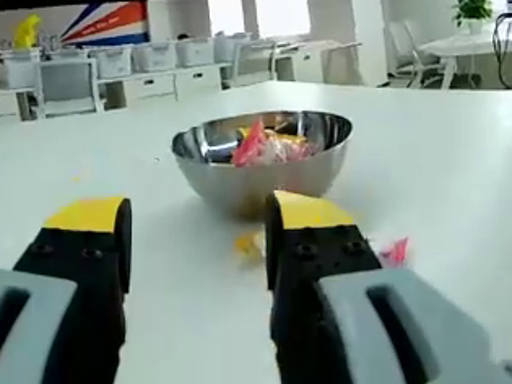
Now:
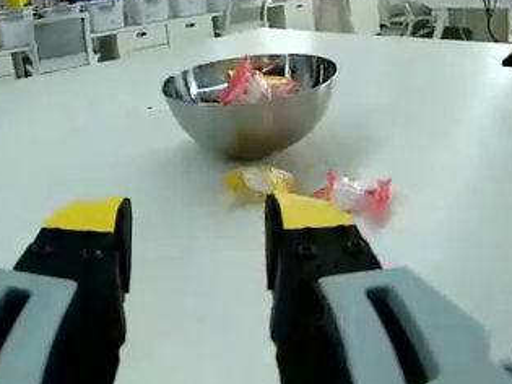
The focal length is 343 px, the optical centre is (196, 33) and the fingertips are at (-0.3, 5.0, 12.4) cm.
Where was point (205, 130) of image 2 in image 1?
[214, 190]
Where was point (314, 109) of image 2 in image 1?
[329, 171]
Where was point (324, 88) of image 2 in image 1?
[339, 149]
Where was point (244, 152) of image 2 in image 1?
[255, 213]
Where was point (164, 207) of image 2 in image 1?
[171, 261]
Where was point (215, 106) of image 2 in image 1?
[226, 167]
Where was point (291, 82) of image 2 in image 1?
[305, 142]
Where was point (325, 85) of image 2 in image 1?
[340, 145]
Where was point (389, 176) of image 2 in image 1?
[405, 235]
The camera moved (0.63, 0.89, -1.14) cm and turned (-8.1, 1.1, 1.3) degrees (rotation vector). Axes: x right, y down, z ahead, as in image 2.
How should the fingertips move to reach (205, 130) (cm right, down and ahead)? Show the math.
In image 1: (214, 190)
Lens distortion: too large to triangulate
Depth by eye ≈ 31.6 cm
Right of the camera ≈ 0.9 cm
Down from the camera ≈ 9.3 cm
From the fingertips = (right, down, depth) - fingertips = (0.9, 9.3, 31.6) - (-0.3, 5.0, 12.4) = (1.2, 4.3, 19.2) cm
Would the fingertips close on that exact spot? no
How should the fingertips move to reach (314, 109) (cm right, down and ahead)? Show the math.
In image 1: (329, 171)
Lens distortion: too large to triangulate
Depth by eye ≈ 31.0 cm
Right of the camera ≈ 11.4 cm
Down from the camera ≈ 7.4 cm
From the fingertips = (right, down, depth) - fingertips = (11.4, 7.4, 31.0) - (-0.3, 5.0, 12.4) = (11.7, 2.4, 18.6) cm
Would the fingertips close on that exact spot? no
